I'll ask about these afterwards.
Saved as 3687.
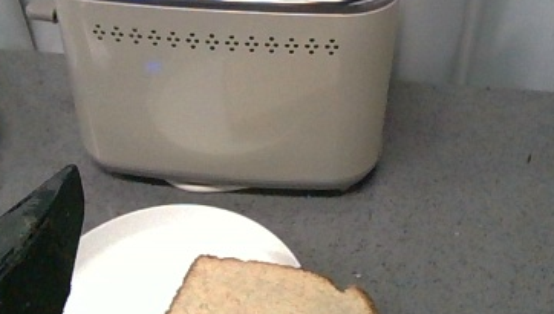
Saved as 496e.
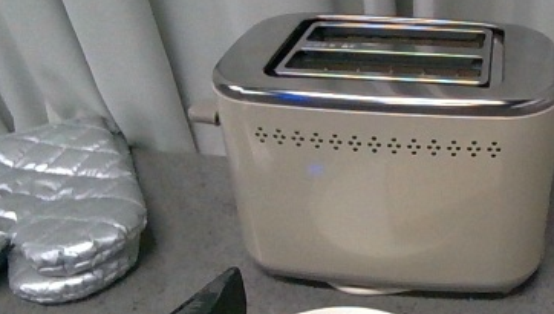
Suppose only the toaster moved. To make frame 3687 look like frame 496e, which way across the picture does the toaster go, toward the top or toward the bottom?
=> toward the bottom
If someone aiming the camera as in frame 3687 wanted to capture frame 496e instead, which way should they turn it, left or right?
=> left
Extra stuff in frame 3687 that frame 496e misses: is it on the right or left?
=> right
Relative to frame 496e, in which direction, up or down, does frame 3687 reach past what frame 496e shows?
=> down
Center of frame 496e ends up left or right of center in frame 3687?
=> left
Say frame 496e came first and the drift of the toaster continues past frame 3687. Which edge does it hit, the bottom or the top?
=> the top
